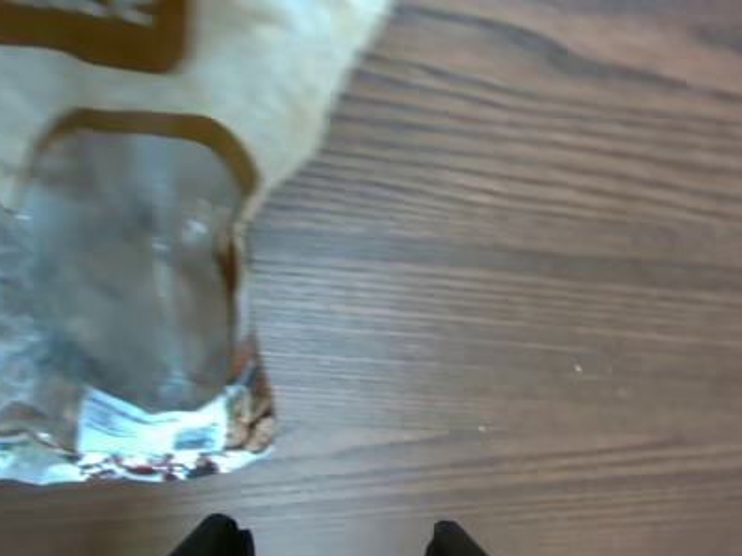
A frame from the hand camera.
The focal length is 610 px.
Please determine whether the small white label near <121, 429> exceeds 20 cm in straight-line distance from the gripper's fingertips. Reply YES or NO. NO.
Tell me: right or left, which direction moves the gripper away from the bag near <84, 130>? right
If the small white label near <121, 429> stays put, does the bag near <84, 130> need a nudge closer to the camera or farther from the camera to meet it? farther
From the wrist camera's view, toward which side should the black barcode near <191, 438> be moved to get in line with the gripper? right
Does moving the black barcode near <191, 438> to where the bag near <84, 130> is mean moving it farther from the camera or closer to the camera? closer
